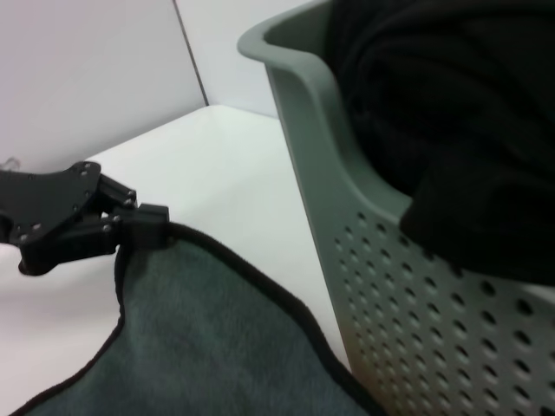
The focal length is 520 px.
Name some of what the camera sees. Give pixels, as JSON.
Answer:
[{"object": "towel", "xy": [209, 347]}]

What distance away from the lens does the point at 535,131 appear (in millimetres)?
104

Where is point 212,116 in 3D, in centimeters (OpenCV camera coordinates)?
(-10.3, -13.6, 77.1)

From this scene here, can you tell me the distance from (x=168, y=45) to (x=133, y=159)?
0.185 metres

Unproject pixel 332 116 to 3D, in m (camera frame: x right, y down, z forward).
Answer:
(0.014, -0.026, 0.147)

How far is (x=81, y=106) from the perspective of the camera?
2.323ft

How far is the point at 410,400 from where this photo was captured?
220 millimetres

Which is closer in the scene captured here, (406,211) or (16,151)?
(406,211)

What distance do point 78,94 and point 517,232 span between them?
694 mm

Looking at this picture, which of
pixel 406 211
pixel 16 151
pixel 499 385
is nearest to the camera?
pixel 406 211

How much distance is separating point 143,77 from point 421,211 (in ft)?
2.277

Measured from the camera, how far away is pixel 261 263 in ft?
1.383

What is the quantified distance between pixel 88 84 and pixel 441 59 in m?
0.669

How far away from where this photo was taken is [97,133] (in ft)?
2.395

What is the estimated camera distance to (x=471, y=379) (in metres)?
0.167

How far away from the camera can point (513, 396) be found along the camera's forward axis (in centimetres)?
15.1

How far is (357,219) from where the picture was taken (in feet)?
0.585

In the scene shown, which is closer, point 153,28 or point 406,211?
point 406,211
